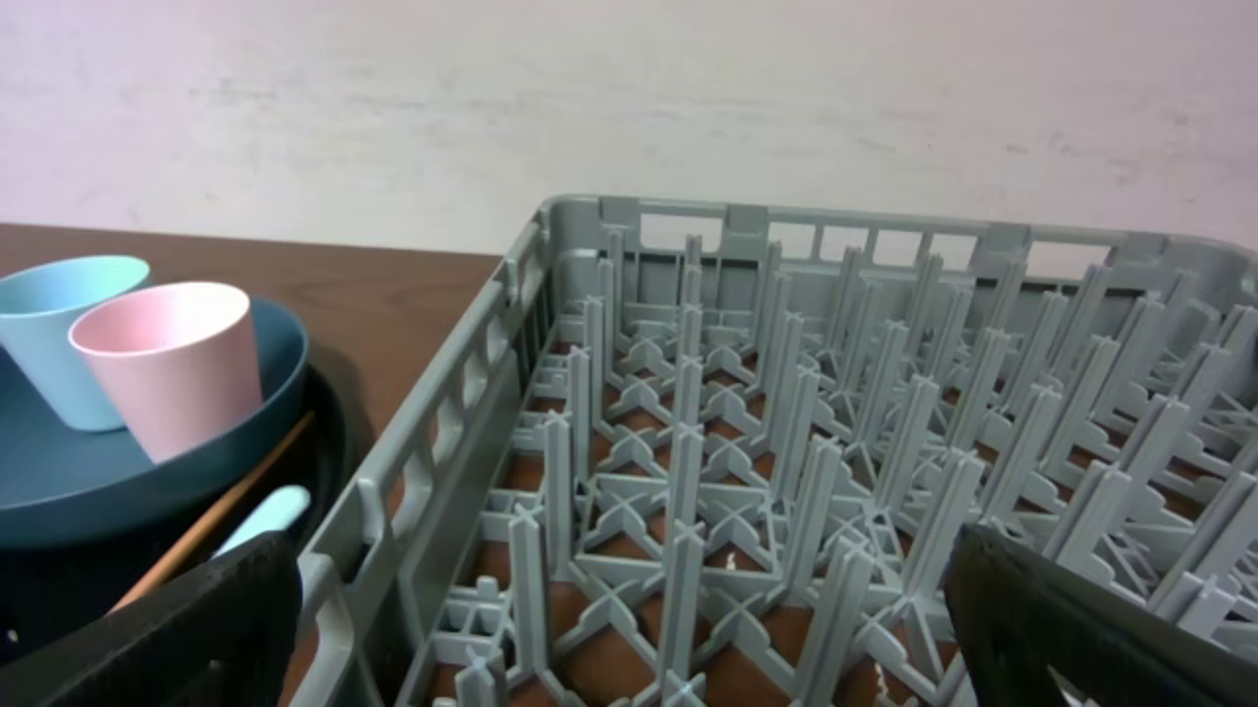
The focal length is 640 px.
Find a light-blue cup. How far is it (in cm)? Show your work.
Pixel: (54, 291)
Opposite edges: (74, 260), (74, 429)
Size in the image = 429 - 260 = 169 px
Real size ≈ 9.7 cm
Depth = focal length * real size / size in the image = 640 * 9.7 / 169 = 36.7 cm
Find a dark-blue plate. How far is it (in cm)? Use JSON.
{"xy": [54, 454], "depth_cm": 34.9}
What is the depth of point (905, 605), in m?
0.268
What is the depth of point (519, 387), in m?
0.365
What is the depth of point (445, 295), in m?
0.541
